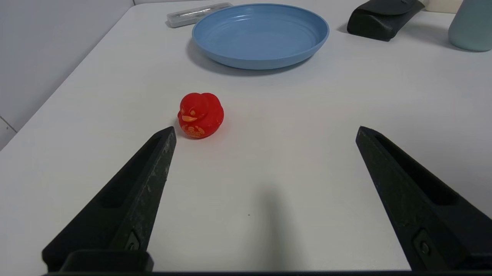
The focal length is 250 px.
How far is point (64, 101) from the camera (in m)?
0.305
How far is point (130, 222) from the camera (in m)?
0.073
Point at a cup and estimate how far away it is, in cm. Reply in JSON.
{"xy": [471, 25], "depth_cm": 32.5}
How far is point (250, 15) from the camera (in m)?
0.425
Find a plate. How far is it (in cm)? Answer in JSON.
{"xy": [261, 35], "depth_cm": 39.6}
